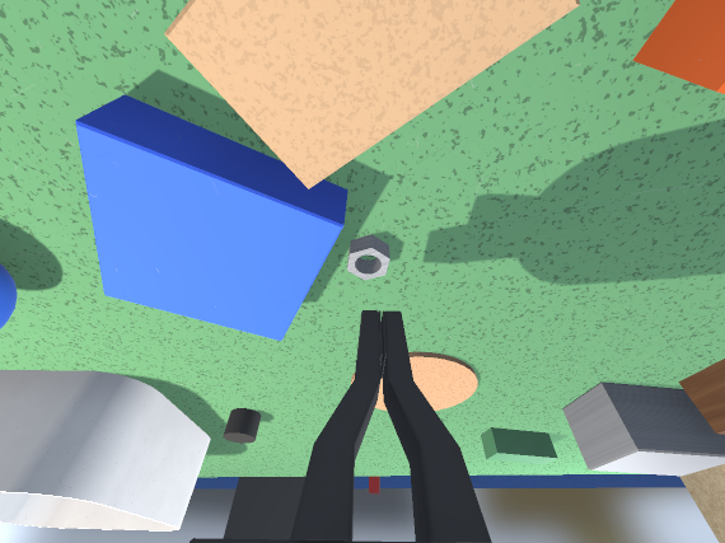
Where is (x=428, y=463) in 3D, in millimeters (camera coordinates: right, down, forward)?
(18, 52, 86)

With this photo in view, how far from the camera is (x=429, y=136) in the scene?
4.55 inches

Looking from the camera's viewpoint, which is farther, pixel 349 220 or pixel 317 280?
pixel 317 280

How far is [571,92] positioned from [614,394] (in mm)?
243

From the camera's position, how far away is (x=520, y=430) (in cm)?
33.1

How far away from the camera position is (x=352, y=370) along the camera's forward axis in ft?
0.811

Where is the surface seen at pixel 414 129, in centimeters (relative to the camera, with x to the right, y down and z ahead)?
(1.9, -5.3, 11.4)

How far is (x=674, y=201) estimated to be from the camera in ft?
0.435

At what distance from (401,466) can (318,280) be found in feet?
1.262

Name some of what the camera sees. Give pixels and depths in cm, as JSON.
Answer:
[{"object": "box", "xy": [202, 220], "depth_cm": 11.3}, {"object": "coaster", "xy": [439, 379], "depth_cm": 24.6}, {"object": "block", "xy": [645, 431], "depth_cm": 22.5}, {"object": "nut", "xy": [365, 265], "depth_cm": 15.9}, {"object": "cap", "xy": [242, 426], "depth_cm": 29.5}]

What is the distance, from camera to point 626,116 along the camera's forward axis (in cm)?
10.9

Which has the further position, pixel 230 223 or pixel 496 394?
pixel 496 394

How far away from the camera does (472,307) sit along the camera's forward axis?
0.614 ft

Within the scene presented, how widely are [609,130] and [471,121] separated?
5.1cm

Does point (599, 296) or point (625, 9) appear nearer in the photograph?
point (625, 9)

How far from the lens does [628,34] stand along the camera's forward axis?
92mm

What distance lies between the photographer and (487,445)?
1.077 ft

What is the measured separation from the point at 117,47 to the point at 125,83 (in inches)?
0.42
